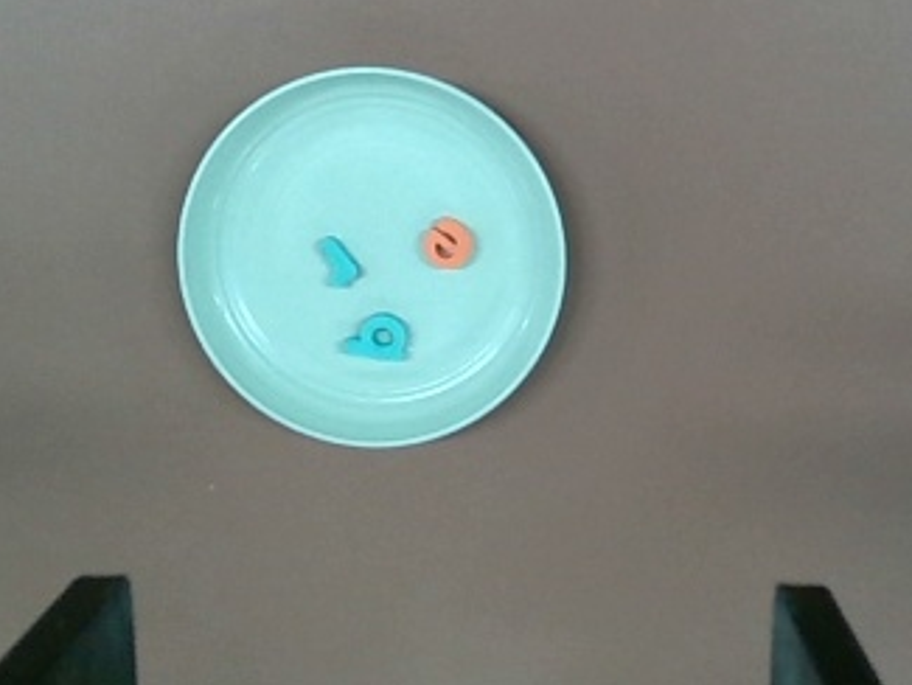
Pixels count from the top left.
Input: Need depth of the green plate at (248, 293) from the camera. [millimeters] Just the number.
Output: 579
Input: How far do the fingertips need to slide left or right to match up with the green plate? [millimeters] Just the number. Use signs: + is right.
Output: -138
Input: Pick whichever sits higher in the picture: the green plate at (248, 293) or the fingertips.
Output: the green plate at (248, 293)
